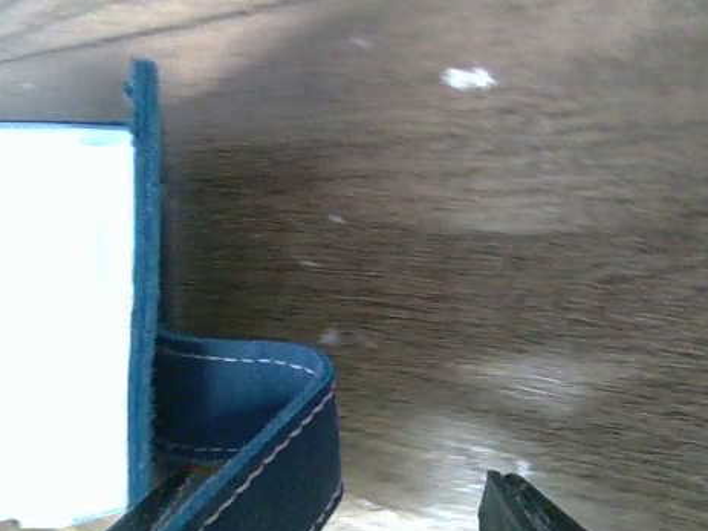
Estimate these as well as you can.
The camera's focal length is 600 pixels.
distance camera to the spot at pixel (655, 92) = 9.6 centimetres.
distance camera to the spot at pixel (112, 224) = 12.4 centimetres.
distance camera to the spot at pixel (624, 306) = 10.0 centimetres.
